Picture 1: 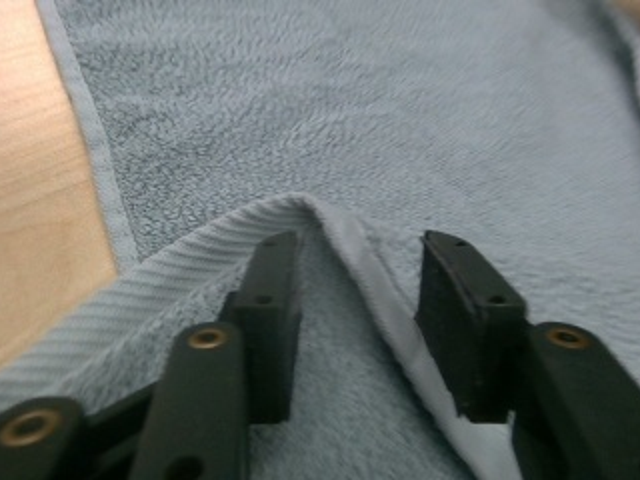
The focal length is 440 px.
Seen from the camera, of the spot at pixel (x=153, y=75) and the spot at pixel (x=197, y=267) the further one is the spot at pixel (x=153, y=75).
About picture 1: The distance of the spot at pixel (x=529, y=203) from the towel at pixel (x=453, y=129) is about 5 centimetres.
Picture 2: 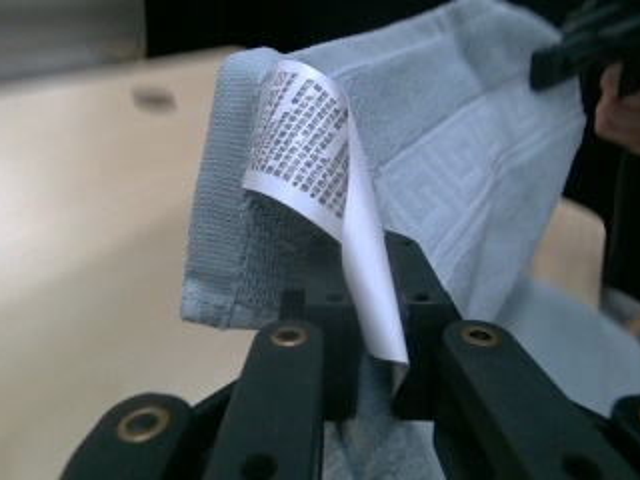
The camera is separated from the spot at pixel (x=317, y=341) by 7 centimetres.
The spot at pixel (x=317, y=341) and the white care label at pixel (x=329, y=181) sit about 5 centimetres from each other.
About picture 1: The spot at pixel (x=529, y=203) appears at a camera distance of 19 centimetres.
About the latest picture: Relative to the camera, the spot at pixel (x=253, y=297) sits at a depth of 13 centimetres.
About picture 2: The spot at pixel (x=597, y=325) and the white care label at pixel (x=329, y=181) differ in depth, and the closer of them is the white care label at pixel (x=329, y=181).
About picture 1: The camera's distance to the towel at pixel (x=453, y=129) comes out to 20 centimetres.
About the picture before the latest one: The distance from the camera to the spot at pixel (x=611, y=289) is 17 centimetres.
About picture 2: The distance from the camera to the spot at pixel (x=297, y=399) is 6 centimetres.
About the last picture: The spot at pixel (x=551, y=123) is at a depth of 26 centimetres.
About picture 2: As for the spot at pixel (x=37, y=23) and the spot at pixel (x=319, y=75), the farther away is the spot at pixel (x=37, y=23).
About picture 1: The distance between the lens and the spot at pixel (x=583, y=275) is 17 centimetres.
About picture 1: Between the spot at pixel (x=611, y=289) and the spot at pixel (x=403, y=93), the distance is 12 centimetres.
